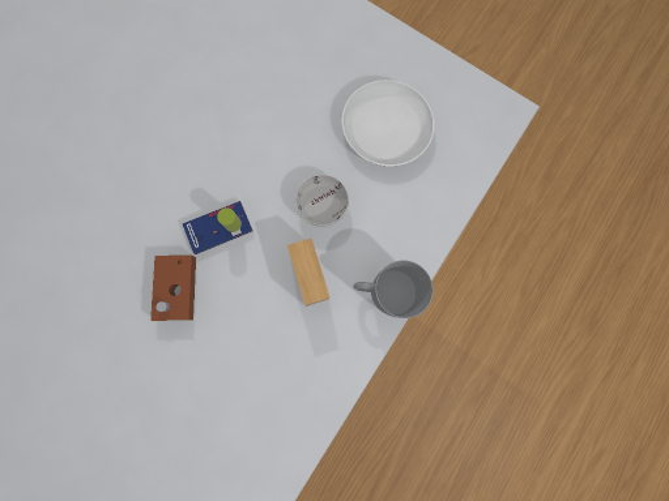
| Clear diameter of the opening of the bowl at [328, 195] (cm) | 7.9 centimetres |
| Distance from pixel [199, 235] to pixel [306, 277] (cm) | 18.5 centimetres |
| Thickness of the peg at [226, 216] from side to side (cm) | 2.5 centimetres |
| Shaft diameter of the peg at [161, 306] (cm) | 1.4 centimetres |
